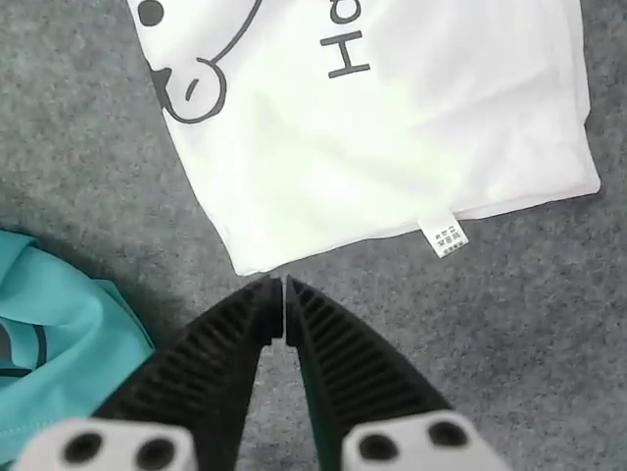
Measure the width of the small label at (447, 235) from the image. I need it in millimetres. 14 millimetres
